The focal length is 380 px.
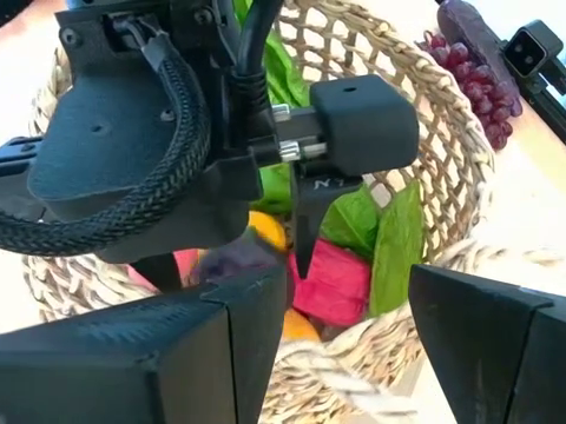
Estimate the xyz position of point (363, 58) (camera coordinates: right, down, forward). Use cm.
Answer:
(6.8, -12.9, 31.6)

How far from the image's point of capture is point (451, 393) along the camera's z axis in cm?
8.5

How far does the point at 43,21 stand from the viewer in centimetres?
52.8

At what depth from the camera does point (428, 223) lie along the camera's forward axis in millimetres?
309

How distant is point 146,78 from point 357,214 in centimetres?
22.0

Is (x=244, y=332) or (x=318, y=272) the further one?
(x=318, y=272)

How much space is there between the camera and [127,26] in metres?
0.13

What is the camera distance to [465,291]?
0.259 feet

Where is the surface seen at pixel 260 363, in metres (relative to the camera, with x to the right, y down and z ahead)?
(-0.005, 0.033, 0.084)

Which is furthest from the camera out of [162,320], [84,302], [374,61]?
[374,61]

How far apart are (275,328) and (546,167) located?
442 millimetres

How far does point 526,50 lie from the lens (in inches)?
15.92

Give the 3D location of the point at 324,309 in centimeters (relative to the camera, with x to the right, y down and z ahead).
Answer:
(3.5, 8.0, 31.0)

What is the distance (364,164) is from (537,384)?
116 millimetres

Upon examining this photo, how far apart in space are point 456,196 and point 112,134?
238mm

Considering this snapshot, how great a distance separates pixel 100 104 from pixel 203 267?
0.441 feet

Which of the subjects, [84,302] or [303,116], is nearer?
[303,116]

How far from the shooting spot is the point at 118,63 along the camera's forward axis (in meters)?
0.14

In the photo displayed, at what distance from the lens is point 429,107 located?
0.29m

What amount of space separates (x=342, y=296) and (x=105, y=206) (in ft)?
0.76

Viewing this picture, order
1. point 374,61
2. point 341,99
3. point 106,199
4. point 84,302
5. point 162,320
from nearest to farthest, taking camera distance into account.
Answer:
point 162,320, point 106,199, point 341,99, point 84,302, point 374,61

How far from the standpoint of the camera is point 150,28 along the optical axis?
13.2cm
